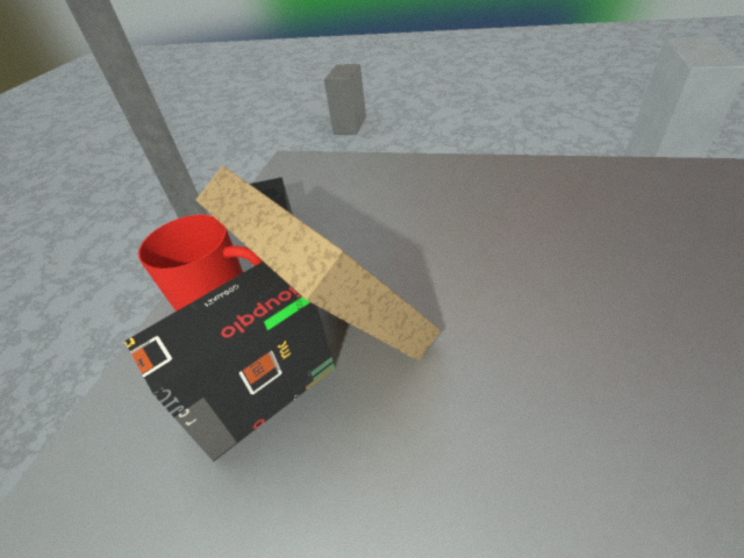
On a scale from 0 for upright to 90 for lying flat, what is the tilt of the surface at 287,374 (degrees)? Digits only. 0
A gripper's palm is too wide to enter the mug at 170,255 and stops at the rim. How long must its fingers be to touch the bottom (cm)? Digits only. 6
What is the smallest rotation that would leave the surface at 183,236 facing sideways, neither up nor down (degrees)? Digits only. 1
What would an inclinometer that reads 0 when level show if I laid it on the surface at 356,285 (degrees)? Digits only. 90
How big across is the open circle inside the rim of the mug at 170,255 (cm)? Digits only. 7
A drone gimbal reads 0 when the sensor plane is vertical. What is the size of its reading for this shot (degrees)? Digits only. 44
